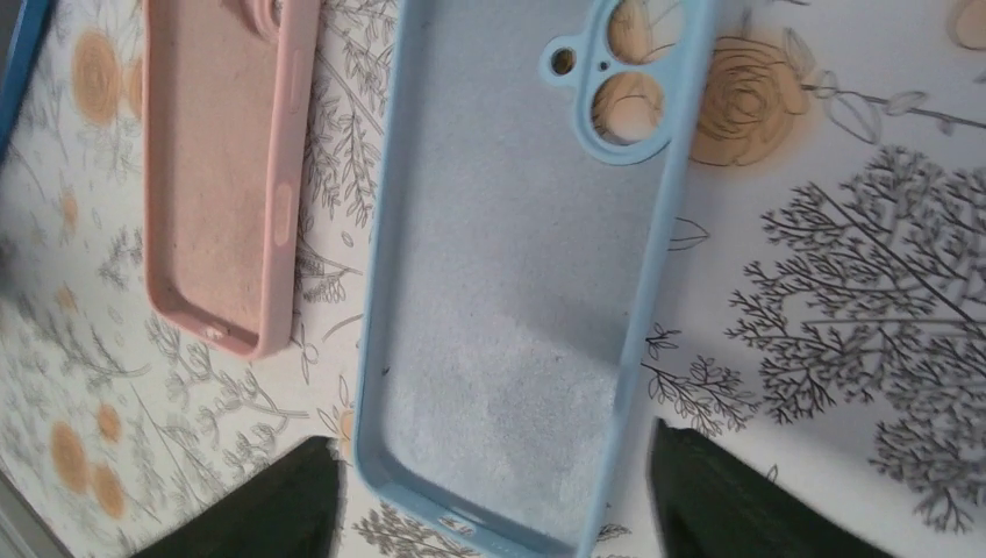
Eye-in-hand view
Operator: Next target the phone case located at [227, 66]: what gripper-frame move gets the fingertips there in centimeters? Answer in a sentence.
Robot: I can touch the phone case located at [227, 66] with my fingertips by moving 10.0 centimetres to the left, 6.6 centimetres up and 11.6 centimetres forward.
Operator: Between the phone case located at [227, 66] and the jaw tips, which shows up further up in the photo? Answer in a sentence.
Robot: The phone case located at [227, 66] is further up in the photo.
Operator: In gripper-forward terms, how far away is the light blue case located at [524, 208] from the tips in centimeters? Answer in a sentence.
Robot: The forward distance from the fingertips along the gripper's pointing direction to the light blue case located at [524, 208] is 5.4 centimetres.
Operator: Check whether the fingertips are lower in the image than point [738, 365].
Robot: Yes.
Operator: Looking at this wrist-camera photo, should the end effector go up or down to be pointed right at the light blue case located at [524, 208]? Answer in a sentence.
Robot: To line up on the light blue case located at [524, 208], the camera view shows the gripper should go up.
